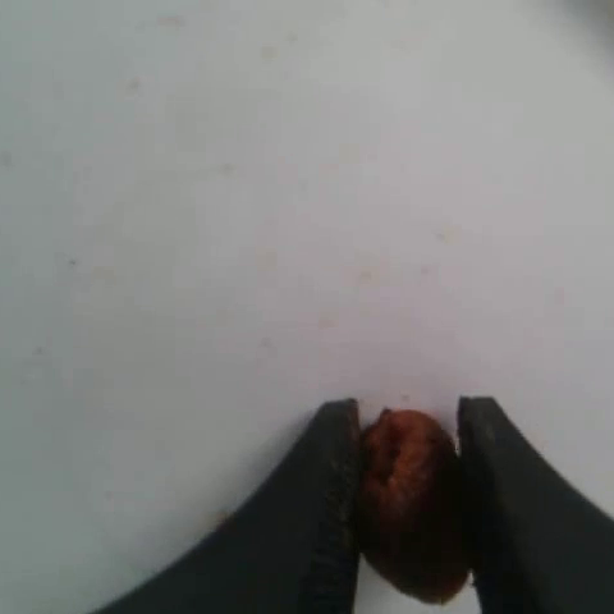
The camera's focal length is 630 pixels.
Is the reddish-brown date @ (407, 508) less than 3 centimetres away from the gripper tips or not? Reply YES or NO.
YES

